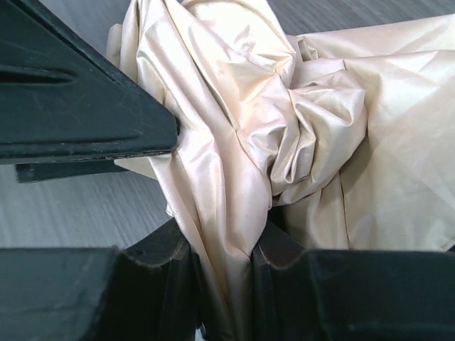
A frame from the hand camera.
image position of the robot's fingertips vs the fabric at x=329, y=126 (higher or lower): lower
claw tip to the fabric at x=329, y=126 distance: 2.9 inches
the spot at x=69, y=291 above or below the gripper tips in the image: below
